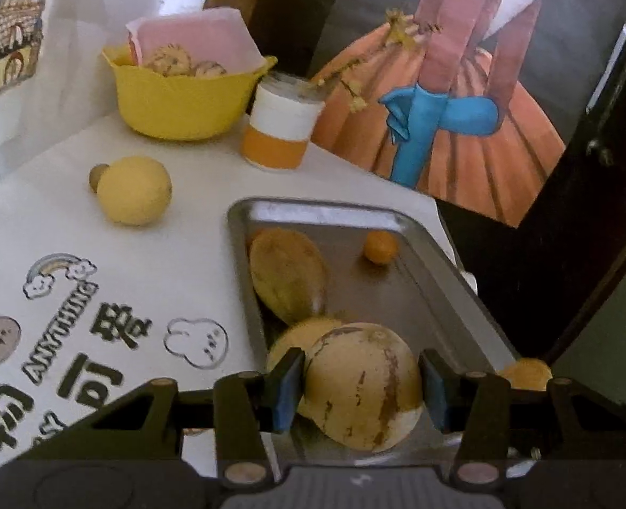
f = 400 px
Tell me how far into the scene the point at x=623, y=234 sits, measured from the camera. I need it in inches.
25.7 inches
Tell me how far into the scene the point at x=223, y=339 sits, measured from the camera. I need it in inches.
9.5 inches
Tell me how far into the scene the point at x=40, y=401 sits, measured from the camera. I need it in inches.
6.3 inches
